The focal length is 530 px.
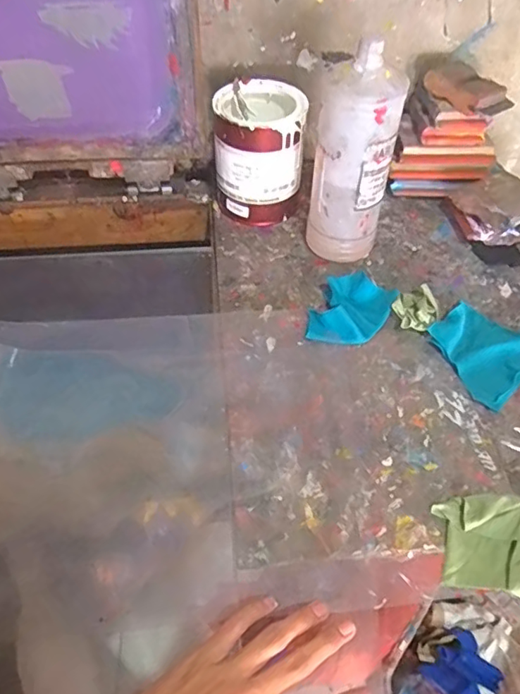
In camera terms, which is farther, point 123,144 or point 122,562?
point 122,562

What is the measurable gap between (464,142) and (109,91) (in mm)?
434

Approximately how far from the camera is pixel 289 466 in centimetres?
47.5

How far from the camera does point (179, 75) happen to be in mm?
592

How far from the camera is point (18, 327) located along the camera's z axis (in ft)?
1.876

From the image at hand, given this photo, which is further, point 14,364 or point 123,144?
point 123,144

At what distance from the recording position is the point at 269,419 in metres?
0.504

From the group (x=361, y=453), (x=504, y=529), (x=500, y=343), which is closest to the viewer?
(x=504, y=529)

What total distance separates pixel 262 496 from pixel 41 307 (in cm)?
35.6

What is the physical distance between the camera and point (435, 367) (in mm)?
544

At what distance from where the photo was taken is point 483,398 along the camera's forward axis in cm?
52.0

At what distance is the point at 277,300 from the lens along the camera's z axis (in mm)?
600

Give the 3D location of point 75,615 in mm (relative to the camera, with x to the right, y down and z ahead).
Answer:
(-287, 418, 830)

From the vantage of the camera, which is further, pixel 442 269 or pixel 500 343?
pixel 442 269

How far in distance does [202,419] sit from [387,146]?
1.070 ft

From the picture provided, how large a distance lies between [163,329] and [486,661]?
72.0 cm

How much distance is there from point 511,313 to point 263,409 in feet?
1.007

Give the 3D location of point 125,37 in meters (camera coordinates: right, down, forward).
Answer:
(-0.140, -0.321, 0.553)

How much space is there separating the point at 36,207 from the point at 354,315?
1.494 ft

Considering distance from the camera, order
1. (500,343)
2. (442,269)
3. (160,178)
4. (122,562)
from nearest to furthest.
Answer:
(500,343) → (442,269) → (160,178) → (122,562)

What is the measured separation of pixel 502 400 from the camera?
514 millimetres

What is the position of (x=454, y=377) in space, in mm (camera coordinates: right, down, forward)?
(195, 31, 536)

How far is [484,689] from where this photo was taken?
78.1 cm
